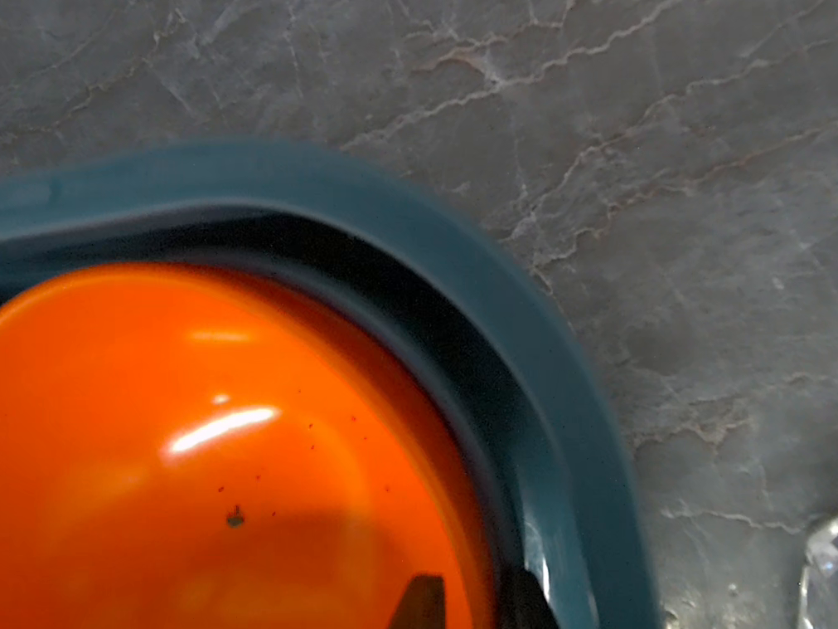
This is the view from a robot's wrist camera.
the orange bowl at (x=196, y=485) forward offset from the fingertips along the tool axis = 3.0 cm
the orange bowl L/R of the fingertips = left
